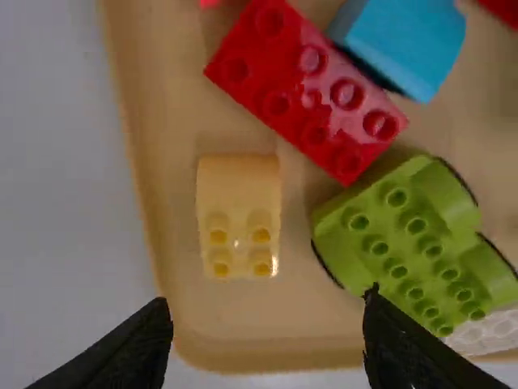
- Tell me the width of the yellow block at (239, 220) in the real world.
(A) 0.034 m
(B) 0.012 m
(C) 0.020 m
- A
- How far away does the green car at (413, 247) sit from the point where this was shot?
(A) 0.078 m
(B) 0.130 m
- B
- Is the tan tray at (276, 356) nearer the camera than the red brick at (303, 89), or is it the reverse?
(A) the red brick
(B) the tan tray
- A
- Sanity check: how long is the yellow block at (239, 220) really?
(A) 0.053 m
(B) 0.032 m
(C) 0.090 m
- A
